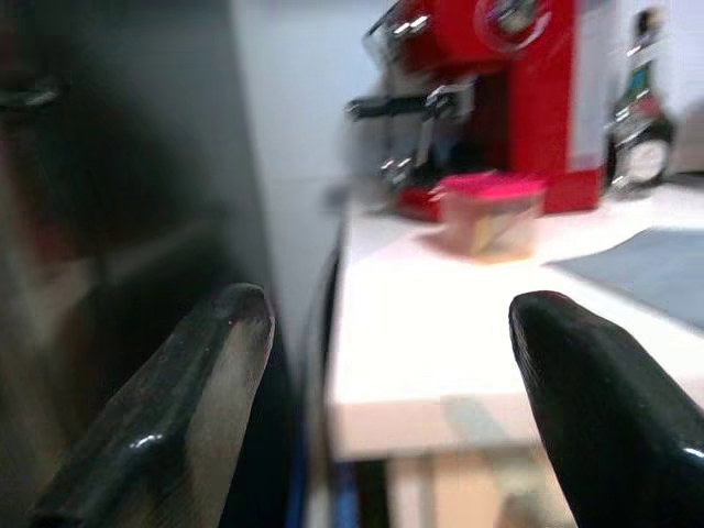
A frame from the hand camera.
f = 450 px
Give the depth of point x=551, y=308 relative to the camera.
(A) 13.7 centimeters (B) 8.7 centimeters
B
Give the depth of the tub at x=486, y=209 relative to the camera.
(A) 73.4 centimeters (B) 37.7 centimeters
B
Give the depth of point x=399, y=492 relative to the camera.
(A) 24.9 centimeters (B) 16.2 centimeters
A
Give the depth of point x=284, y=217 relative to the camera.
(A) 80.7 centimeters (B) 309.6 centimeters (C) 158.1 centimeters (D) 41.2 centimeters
A
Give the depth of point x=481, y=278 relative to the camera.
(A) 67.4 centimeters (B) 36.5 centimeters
B
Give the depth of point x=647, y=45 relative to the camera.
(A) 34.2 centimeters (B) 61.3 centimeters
B
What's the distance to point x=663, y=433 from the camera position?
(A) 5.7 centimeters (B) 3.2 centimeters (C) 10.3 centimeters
A
